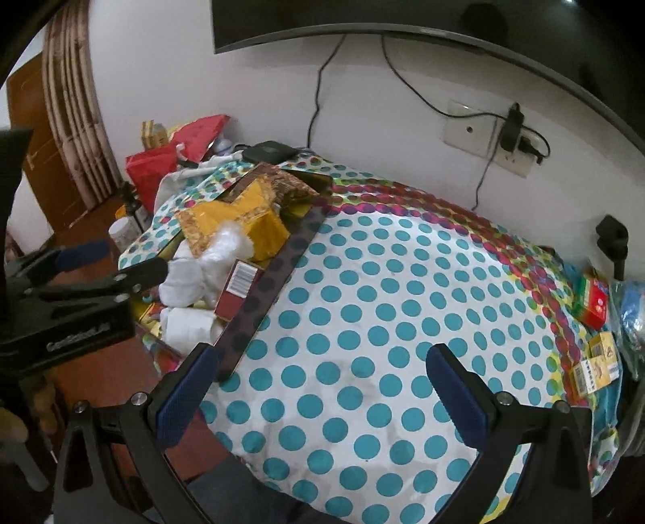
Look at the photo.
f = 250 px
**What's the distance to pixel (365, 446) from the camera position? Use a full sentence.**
The depth of pixel (365, 446) is 18.3 centimetres.

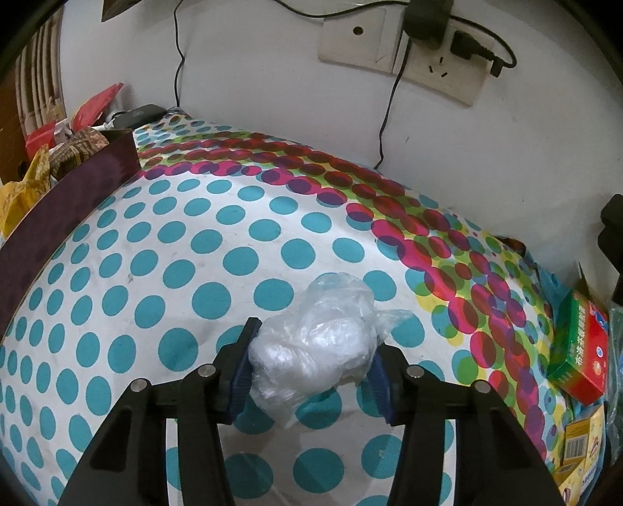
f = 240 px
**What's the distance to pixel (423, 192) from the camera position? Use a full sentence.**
The depth of pixel (423, 192) is 24.6 centimetres.

